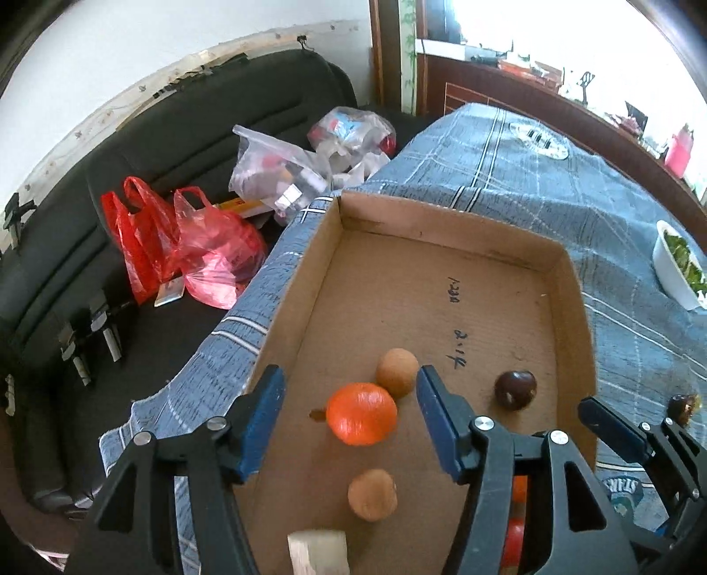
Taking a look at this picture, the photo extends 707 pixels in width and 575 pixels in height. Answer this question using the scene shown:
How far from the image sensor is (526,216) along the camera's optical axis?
0.739 feet

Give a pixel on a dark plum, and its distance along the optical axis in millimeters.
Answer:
(515,390), 134 millimeters

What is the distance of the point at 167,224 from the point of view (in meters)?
0.64

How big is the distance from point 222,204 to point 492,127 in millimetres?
782

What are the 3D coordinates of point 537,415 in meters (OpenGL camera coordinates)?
(0.126, -0.079, -0.141)

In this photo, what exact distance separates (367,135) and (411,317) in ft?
2.31

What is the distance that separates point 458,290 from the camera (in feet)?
0.64

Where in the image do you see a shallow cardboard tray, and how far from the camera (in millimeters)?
(442, 230), 209 millimeters

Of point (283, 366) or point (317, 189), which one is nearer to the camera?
point (283, 366)

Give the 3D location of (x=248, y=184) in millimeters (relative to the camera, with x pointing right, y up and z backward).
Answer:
(-287, 325, -686)

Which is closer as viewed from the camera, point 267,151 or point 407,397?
point 407,397

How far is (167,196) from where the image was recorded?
67.0cm

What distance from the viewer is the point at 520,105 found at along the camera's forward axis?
548 millimetres

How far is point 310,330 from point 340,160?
69.4 centimetres

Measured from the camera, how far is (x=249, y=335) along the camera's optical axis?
17.6cm

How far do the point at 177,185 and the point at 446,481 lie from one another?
935mm

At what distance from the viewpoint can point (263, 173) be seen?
2.163 feet

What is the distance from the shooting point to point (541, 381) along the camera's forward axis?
0.15 m
